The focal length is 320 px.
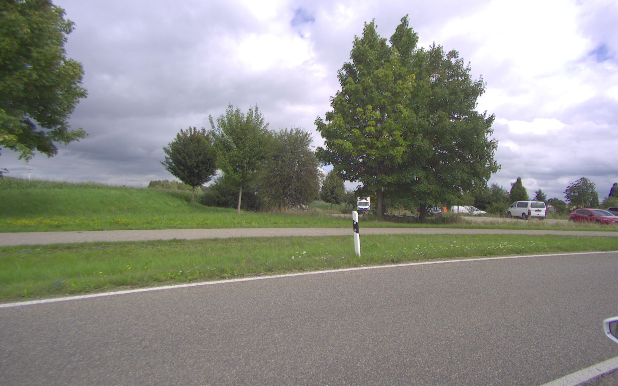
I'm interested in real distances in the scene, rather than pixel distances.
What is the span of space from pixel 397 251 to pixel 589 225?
1736 cm

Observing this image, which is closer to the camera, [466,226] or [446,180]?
[466,226]

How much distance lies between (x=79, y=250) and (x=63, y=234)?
208 cm

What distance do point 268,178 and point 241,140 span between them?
12.0 meters

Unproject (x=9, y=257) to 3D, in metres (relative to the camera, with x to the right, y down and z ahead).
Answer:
(-5.60, 1.11, 5.89)

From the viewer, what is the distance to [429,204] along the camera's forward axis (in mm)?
19659

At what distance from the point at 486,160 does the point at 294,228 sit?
12.3m

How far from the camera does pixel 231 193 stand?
36239 millimetres

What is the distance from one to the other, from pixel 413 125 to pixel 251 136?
10.2 meters

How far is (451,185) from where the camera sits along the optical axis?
1776cm

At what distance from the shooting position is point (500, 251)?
26.5 feet

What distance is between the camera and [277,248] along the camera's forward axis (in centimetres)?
843

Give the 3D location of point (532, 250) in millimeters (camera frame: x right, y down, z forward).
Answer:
(5854, 1410, 8405)

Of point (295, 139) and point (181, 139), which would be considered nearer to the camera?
point (181, 139)

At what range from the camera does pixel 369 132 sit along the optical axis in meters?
17.1

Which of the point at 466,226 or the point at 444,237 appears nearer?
the point at 444,237

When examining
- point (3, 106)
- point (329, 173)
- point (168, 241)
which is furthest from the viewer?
point (329, 173)

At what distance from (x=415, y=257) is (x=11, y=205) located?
17.4 m

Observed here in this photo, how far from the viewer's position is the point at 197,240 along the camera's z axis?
8181 millimetres

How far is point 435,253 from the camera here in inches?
293

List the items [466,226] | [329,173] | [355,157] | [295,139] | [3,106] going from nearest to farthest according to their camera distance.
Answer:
[3,106] < [466,226] < [355,157] < [295,139] < [329,173]

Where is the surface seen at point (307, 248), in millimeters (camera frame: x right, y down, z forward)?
(-87, 1297, 7992)

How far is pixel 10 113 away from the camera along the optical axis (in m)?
9.75
